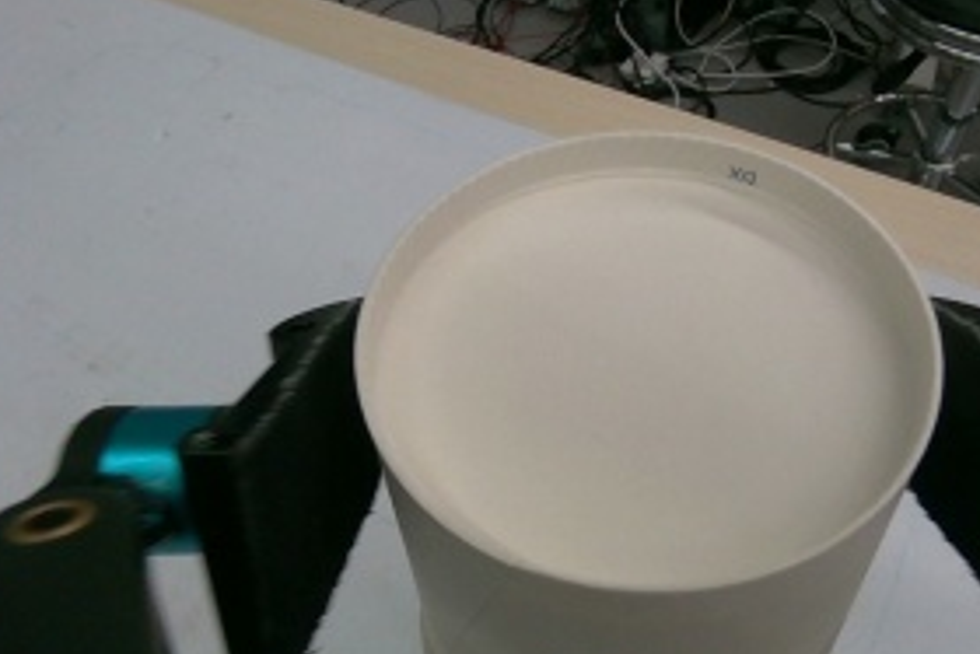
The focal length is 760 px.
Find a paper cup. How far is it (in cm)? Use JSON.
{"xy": [645, 344], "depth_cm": 9.3}
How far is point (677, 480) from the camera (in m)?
0.08
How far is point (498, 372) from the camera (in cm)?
9.1
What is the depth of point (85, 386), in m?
0.30
